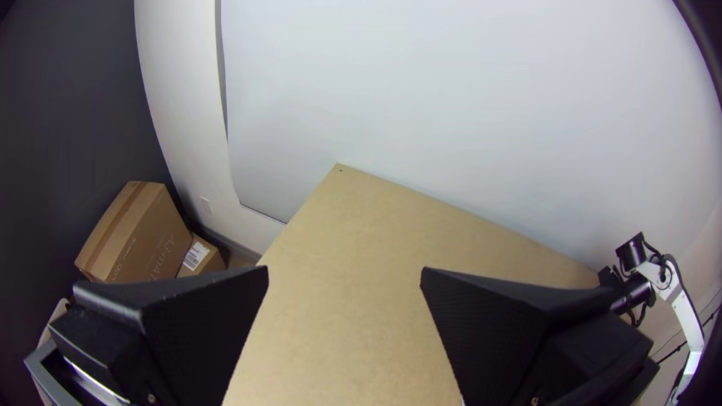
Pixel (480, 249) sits 21.3 in from the camera.
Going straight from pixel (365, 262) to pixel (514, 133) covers 16.8 in.
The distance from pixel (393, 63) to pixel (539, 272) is 23.9 in.
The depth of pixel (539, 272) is 19.8 in.
